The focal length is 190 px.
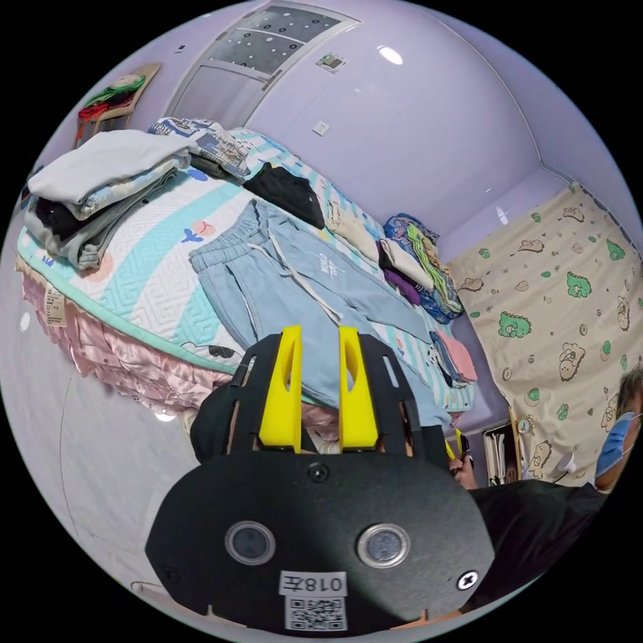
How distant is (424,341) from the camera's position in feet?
3.650

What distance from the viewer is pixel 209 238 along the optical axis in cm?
38.1

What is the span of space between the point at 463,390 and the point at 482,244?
1.488 metres

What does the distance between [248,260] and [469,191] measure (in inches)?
103.12

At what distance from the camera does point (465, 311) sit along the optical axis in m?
1.549

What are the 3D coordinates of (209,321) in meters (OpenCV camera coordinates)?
(-0.217, -0.010, 0.323)

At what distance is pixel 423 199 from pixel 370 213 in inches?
26.17

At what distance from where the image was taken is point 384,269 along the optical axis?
3.682 feet

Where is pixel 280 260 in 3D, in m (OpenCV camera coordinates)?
(-0.123, -0.192, 0.524)

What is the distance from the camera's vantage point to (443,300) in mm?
1440

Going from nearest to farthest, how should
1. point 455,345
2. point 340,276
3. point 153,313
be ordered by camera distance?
point 153,313, point 340,276, point 455,345

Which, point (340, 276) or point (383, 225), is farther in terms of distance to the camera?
point (383, 225)

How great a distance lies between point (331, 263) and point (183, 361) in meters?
0.614

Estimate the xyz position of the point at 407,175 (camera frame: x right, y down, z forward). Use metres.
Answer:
(0.886, -1.579, 1.480)

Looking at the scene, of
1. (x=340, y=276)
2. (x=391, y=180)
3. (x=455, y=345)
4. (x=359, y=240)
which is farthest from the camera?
(x=391, y=180)

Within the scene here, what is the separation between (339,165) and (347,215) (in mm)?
965

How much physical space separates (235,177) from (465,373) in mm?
1712

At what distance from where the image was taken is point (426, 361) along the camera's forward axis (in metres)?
0.996

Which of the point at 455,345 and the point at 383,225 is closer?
the point at 455,345

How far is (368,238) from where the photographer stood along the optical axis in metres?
1.058

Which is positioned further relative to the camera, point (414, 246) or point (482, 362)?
point (414, 246)

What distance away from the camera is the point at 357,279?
2.696ft

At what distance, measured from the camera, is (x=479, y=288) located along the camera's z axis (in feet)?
4.582
